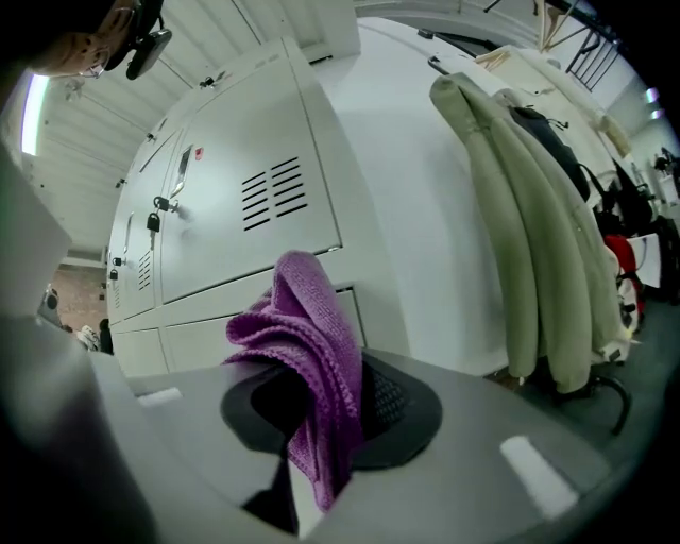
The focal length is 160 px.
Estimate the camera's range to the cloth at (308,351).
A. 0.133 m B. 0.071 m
B.
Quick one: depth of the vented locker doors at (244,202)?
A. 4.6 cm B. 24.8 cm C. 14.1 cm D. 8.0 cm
C.
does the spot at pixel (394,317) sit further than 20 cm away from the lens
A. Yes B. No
B.
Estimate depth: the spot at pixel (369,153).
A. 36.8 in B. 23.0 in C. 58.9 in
B.
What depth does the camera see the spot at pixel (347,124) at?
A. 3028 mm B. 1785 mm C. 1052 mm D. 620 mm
D.
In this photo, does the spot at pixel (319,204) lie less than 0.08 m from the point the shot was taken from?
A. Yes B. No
B.
